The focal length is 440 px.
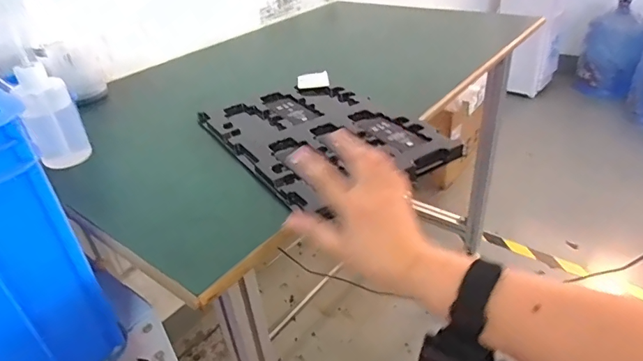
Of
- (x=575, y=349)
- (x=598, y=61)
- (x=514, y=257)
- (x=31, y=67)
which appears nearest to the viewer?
(x=575, y=349)

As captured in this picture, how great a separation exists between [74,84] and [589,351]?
2.574 feet

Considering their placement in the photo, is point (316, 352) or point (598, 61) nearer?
point (316, 352)

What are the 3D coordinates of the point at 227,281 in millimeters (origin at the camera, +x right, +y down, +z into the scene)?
(-85, 91, 394)

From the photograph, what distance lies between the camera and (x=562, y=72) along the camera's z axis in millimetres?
2299

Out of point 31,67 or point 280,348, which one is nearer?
point 31,67

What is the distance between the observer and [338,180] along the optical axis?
390 mm

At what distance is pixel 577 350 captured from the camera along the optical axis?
0.298 m

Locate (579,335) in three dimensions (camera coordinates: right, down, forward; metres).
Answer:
(0.176, 0.106, 0.298)

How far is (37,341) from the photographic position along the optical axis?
393 millimetres

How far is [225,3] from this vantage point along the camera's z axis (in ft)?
3.523

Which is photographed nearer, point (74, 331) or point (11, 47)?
point (74, 331)

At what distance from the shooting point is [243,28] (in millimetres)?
1112

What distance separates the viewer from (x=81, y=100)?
74.5 cm

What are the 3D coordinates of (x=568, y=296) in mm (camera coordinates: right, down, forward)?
(173, 81, 306)

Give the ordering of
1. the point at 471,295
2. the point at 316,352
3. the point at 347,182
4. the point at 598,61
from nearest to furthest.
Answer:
the point at 471,295 → the point at 347,182 → the point at 316,352 → the point at 598,61

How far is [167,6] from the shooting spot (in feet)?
3.389

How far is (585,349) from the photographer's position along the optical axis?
296mm

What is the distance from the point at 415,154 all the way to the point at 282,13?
0.776 meters

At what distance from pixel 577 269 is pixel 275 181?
1.215 m

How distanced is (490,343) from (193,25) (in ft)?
3.289

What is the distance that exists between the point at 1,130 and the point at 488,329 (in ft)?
1.320

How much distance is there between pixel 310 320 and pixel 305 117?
30.84 inches
